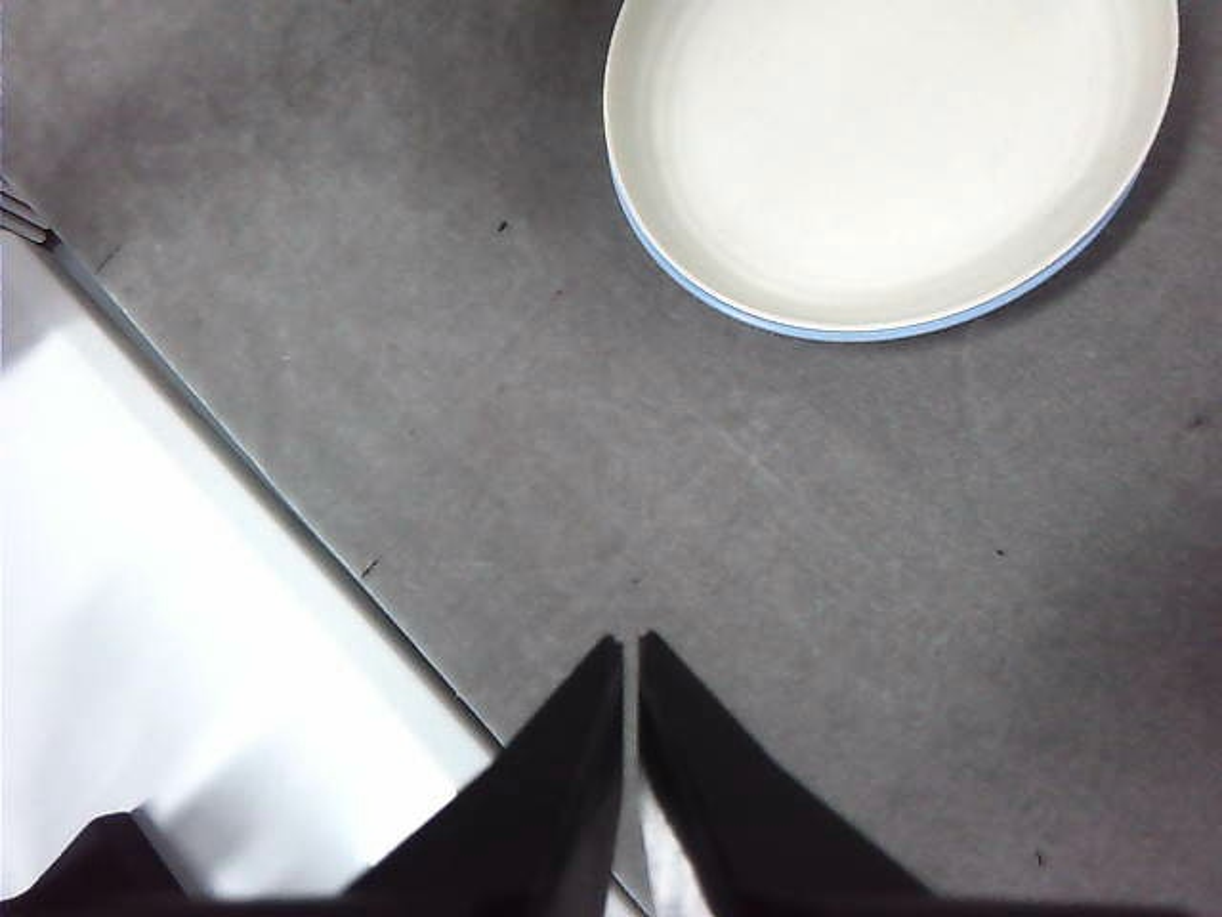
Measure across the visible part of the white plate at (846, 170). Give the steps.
Actual size: about 18.5 cm
Edge pixels: (611, 170), (1138, 170)
Size in pixels = 1138 - 611 = 527 px
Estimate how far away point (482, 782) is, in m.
0.083
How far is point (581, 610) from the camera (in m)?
0.332
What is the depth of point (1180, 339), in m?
0.299
